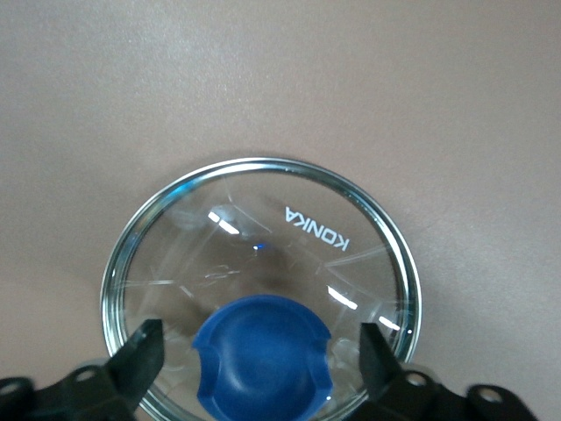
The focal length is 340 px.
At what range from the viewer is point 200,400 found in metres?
0.139

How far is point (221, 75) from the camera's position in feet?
0.552

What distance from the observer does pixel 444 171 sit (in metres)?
0.183

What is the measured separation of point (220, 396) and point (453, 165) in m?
0.162

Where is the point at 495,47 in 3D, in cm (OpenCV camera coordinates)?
(11.0, -8.6, 17.4)

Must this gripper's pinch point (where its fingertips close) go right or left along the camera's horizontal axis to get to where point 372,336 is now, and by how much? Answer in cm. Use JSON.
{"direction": "right", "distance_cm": 4.6}

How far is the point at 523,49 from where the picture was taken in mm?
175

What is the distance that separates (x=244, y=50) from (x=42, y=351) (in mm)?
195

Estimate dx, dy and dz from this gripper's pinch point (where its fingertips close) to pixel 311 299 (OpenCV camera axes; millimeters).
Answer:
(26, -15, 26)

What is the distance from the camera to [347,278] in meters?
0.189

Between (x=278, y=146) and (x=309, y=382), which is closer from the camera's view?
(x=309, y=382)

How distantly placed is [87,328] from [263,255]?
0.346 ft

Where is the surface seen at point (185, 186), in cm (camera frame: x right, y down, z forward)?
(-5.1, -1.4, 17.6)

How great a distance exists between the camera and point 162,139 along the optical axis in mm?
172

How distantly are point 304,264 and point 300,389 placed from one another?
64 mm

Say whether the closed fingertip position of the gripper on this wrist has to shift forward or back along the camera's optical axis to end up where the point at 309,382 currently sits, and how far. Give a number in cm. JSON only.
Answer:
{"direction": "back", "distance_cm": 2.1}

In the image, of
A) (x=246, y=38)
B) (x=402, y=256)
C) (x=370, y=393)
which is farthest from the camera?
(x=402, y=256)

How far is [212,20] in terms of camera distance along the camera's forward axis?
0.537 ft

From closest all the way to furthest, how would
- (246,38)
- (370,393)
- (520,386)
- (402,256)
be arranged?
(370,393)
(246,38)
(402,256)
(520,386)

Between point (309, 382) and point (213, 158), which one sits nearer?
point (309, 382)

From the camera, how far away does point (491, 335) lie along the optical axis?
20.2cm

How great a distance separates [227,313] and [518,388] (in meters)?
0.194

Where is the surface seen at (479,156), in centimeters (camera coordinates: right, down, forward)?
(10.7, -3.1, 18.3)

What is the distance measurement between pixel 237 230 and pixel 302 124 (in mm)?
65

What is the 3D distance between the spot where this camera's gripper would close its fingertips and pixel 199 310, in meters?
0.044

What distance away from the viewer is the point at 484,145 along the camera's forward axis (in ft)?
0.597

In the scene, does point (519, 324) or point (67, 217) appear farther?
point (519, 324)
